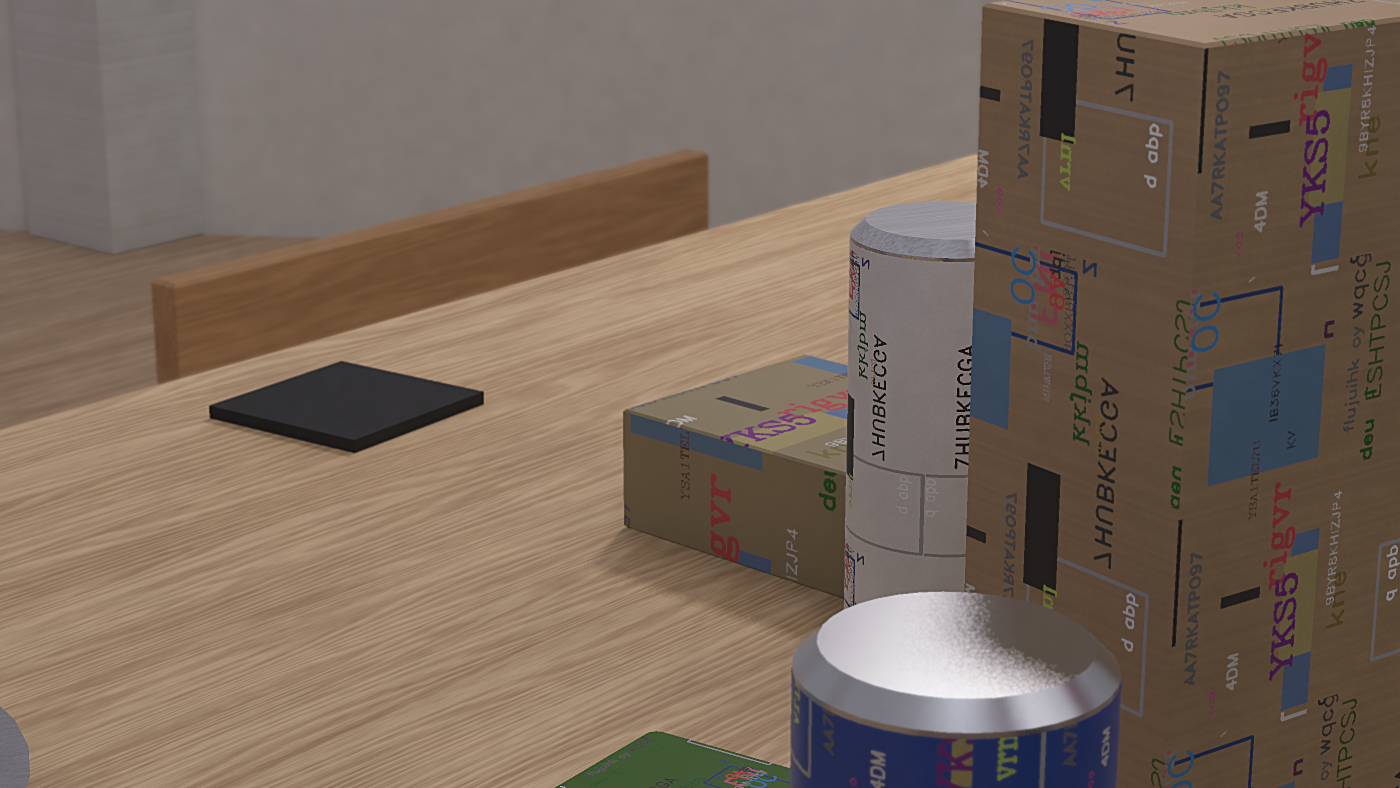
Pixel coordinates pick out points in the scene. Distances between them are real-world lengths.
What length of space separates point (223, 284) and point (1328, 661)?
2305 mm

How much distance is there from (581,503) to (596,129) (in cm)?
317.3

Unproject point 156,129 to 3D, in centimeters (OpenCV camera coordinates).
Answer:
(-82.5, -40.1, 404.0)

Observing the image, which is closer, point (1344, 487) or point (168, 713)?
point (1344, 487)

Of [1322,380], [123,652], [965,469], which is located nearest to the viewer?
[1322,380]

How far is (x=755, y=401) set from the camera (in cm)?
87.2

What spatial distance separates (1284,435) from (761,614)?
1.003ft

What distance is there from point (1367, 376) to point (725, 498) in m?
0.338

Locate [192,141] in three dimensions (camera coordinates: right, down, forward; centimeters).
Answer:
(-78.1, -38.9, 409.8)

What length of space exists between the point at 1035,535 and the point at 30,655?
1.158ft

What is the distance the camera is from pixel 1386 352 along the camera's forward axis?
1.737 feet

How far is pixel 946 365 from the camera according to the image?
69.8 centimetres

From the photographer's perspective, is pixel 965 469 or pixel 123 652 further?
pixel 123 652

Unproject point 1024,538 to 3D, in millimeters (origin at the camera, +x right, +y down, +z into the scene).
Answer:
(66, 30, 544)

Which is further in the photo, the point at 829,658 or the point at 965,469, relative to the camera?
the point at 965,469

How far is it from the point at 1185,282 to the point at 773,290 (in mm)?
678

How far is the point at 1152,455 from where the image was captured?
508mm

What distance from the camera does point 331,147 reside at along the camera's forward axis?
409.2 centimetres

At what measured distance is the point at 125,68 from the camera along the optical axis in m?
3.973

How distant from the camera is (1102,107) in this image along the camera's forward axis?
0.503 m

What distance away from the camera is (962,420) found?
2.303ft

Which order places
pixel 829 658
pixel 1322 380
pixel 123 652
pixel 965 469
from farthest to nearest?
pixel 123 652, pixel 965 469, pixel 1322 380, pixel 829 658

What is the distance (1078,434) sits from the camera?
1.721 ft
